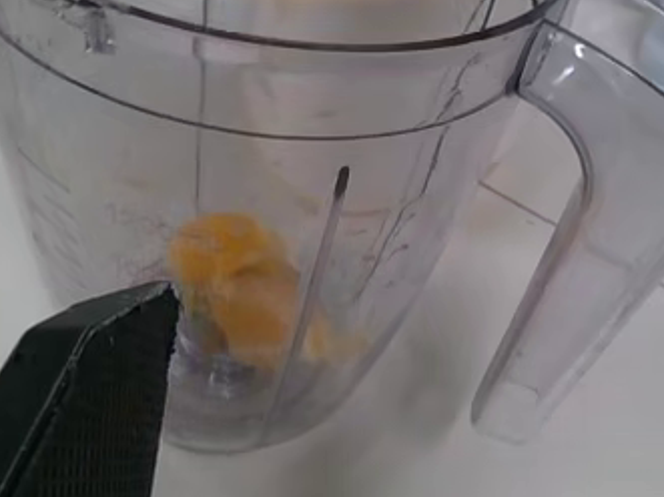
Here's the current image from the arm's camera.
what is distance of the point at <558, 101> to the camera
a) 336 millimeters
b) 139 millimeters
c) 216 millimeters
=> b) 139 millimeters
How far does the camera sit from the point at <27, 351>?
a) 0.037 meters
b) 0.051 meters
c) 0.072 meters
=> c) 0.072 meters
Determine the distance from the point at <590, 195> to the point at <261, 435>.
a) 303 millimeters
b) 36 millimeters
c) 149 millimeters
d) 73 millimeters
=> c) 149 millimeters
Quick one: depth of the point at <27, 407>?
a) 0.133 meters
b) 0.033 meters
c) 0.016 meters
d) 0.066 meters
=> d) 0.066 meters
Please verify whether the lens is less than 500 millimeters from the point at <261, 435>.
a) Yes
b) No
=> a) Yes
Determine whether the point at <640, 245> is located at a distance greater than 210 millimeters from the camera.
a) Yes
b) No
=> b) No
